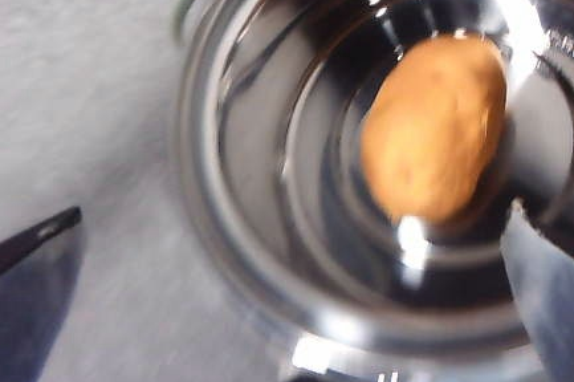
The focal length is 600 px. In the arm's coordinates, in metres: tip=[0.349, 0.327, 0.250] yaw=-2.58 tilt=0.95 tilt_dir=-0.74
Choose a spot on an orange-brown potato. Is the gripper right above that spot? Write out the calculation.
Orange-brown potato: pixel (435, 120)
Going straight down, the gripper lands at: (392, 316)
Gap right in the picture ≈ 0.023 m
Gap up in the picture ≈ 0.087 m
Picture right, in the arm's axes = (cos(yaw), sin(yaw)) = (cos(-2.58), sin(-2.58)) = (-0.846, -0.533)
Picture up, in the arm's axes = (-sin(yaw), cos(yaw)) = (0.533, -0.846)
Move = gap right × picture right + gap up × picture up = 0.023 × (-0.846, -0.533) + 0.087 × (0.533, -0.846) = (0.027, -0.086) m
Goal = tip + move = (0.349, 0.327) + (0.027, -0.086) = (0.376, 0.241) m
Length of the move = √(0.027² + (-0.086)²) = 0.090 m
Lined up (within 0.02 m)? 0.090 ≥ 0.02, so no
